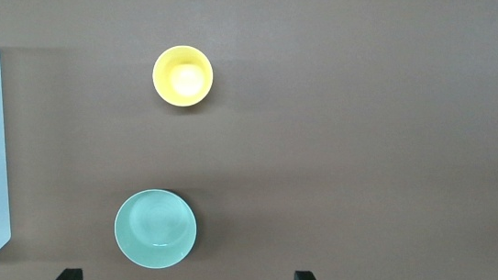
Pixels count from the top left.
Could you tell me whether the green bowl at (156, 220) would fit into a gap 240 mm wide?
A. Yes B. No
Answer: A
